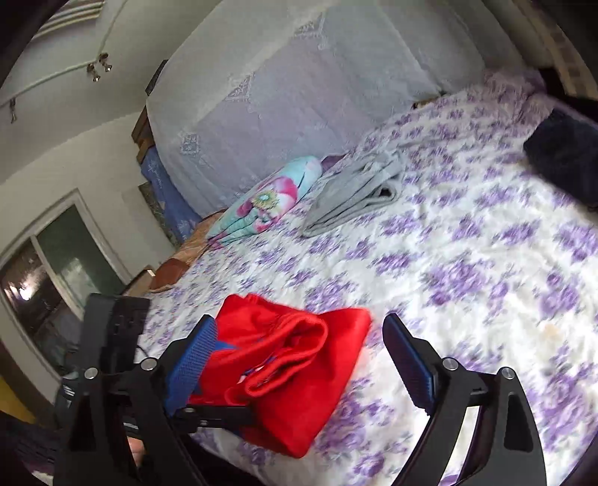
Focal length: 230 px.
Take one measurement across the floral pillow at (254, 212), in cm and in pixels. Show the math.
Physical size ≈ 58.0 cm
Edge pixels: (214, 245), (319, 160)
Apparent size = √((319 - 214)² + (245 - 160)²) = 135 px
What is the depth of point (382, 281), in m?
0.250
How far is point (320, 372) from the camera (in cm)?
16.7
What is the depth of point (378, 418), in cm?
12.6
